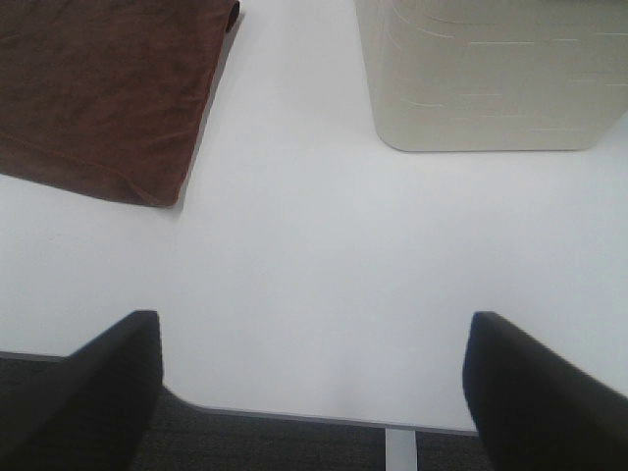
TCP to the beige bin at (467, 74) along tool axis (centimeters): 27.3
end effector line-up move for the beige bin (centimeters): 11.8 to the right and 4.2 up
